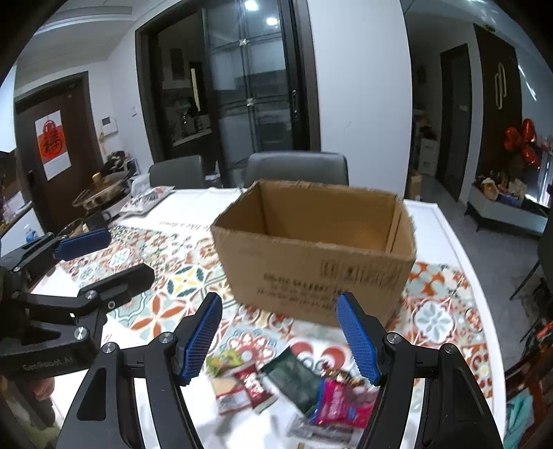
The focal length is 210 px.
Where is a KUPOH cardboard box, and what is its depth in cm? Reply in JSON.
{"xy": [292, 245], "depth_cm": 20.8}
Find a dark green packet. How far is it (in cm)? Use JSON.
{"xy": [294, 379], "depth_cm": 21.4}
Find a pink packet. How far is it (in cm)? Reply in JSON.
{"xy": [344, 404], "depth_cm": 16.9}
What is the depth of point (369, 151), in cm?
118.8
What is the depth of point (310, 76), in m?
1.012
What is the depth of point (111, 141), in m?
1.577
